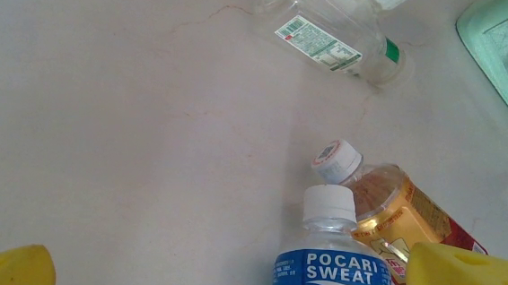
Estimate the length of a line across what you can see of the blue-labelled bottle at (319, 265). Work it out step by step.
Actual size: about 5.8 cm
Edge pixels: (274, 265), (386, 265)
Apparent size = 386 - 274 = 112 px
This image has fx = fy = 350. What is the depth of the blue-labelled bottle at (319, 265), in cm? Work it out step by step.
Depth = focal length * actual size / apparent size = 350 * 5.8 / 112 = 18.1 cm
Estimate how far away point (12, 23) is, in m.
0.20
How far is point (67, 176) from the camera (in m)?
0.18
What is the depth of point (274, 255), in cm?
22.4
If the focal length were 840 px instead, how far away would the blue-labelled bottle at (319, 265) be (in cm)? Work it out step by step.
Depth = focal length * actual size / apparent size = 840 * 5.8 / 112 = 43.5 cm
